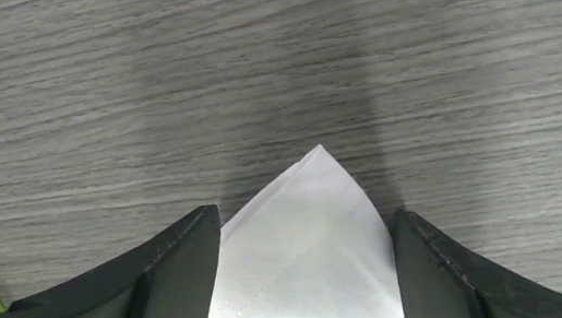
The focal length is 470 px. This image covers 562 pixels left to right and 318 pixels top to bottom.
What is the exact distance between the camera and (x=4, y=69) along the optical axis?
16.5 cm

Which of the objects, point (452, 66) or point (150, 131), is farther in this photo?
point (150, 131)

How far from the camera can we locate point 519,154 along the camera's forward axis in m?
0.14

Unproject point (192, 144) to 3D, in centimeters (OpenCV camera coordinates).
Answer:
(-2.9, -0.5, 15.7)

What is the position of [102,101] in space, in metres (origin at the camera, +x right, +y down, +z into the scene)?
(-0.059, -0.019, 0.161)

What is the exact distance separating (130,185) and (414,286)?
100mm

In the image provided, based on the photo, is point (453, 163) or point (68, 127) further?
point (68, 127)

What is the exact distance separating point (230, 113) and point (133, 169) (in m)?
0.04

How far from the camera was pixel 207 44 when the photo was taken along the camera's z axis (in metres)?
0.15

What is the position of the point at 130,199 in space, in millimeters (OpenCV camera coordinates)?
(-51, 14, 165)

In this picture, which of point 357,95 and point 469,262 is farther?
point 357,95

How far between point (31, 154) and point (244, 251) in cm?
8.3

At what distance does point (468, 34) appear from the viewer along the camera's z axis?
0.14 metres

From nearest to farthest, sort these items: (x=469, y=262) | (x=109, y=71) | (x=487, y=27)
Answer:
(x=469, y=262) < (x=487, y=27) < (x=109, y=71)

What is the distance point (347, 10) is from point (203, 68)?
0.05 m

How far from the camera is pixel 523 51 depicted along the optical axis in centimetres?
13.3

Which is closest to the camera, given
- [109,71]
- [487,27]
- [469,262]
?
[469,262]

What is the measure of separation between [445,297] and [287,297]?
7.3 cm

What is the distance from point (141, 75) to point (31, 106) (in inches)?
1.65

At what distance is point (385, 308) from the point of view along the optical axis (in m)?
0.15

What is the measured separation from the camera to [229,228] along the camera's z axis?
0.16m

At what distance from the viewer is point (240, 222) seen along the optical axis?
156mm

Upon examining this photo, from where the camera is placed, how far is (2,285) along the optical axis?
18.2 centimetres
